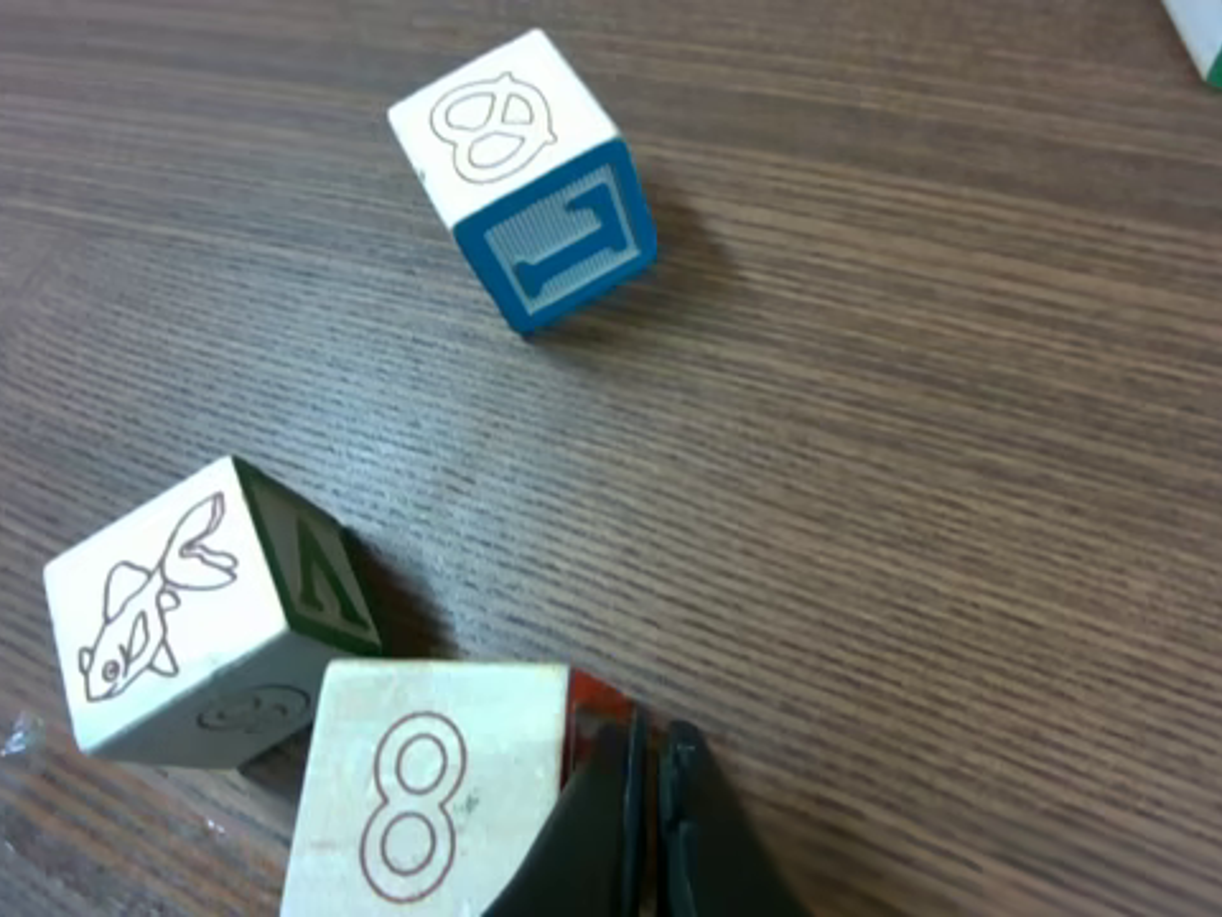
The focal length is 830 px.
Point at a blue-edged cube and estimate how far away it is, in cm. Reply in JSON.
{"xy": [507, 131], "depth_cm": 12.5}
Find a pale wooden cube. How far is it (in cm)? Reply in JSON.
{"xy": [207, 599], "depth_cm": 10.4}
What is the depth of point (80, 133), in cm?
19.9
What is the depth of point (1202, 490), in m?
0.11
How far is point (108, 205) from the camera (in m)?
0.19
